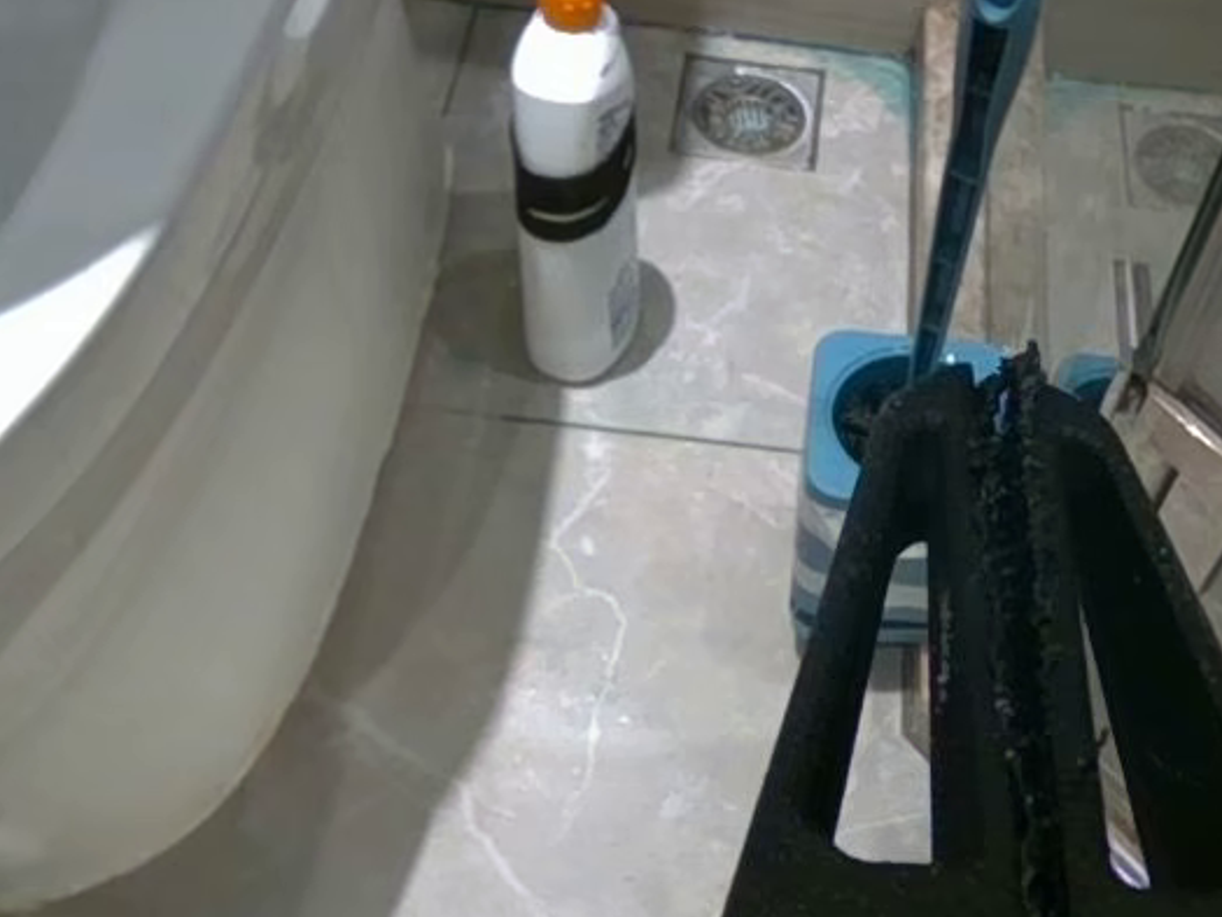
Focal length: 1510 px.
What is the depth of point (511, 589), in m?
0.771
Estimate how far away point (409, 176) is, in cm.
82.4
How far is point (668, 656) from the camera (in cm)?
76.5
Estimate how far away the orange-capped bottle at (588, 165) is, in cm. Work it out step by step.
Physical size ≈ 6.0 cm
Edges: (514, 167), (635, 165)
Size in pixels = √((635 - 514)² + (167 - 165)²) = 121 px
Depth = focal length · physical size / size in pixels = 1510 · 6.0 / 121 = 74.9 cm
